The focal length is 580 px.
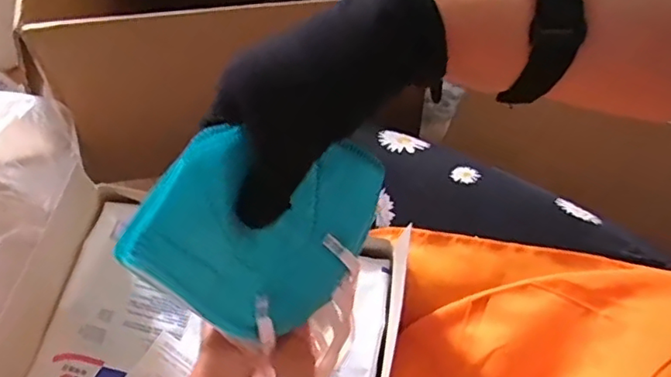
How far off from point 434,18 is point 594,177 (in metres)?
0.349

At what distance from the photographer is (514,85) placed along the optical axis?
1.059ft

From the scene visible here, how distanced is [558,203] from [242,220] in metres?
0.308

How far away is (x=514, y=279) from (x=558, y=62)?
0.631 ft

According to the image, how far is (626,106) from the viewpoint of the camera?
340 millimetres

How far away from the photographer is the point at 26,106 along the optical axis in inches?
21.17

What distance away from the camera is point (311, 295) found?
0.310m

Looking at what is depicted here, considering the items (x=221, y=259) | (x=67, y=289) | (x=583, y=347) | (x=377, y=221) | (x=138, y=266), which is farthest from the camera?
(x=377, y=221)

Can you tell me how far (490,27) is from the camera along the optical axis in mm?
296

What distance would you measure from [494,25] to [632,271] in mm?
239

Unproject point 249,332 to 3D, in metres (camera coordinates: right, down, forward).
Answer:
(-0.043, 0.073, 0.291)

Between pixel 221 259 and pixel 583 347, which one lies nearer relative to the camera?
pixel 221 259

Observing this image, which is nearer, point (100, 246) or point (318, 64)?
point (318, 64)

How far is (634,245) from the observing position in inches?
18.34

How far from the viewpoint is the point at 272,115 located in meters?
0.280

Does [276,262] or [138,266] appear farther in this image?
[276,262]

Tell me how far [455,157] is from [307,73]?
0.267 meters

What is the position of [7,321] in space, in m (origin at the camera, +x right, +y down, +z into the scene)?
(-0.238, 0.097, 0.416)

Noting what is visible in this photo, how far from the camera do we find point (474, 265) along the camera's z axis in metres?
0.455

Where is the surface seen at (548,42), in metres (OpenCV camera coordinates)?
(0.109, -0.075, 0.299)

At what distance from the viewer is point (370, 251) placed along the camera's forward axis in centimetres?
49.2

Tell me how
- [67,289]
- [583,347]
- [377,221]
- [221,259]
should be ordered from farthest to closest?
1. [377,221]
2. [67,289]
3. [583,347]
4. [221,259]

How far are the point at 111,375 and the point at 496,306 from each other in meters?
0.297
